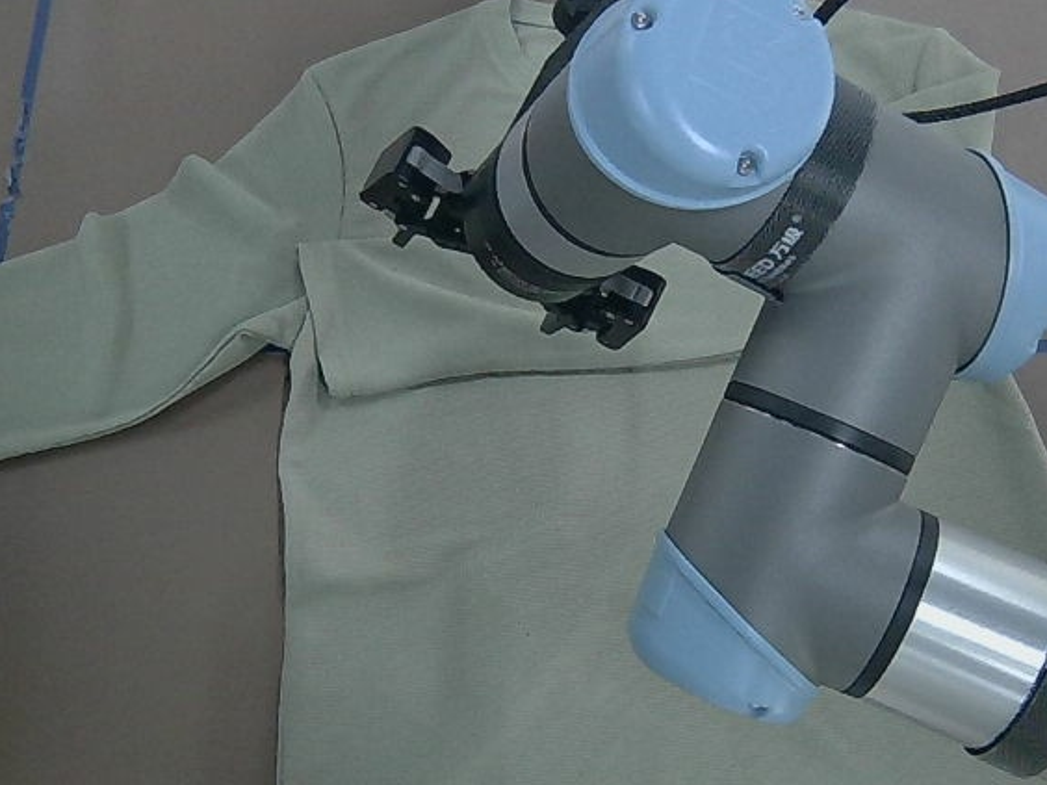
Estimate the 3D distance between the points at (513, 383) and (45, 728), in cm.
36.9
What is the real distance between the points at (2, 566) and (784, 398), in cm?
58.7
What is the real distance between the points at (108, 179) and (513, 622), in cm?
44.7
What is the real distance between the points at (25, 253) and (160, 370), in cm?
14.3
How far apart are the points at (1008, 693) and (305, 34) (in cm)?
76.9
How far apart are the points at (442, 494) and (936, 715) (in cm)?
45.1
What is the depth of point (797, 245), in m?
0.446
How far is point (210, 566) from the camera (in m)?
0.841
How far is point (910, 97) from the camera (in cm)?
96.8
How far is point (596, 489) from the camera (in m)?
0.858
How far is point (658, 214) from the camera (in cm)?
44.6
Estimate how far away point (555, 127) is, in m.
0.459
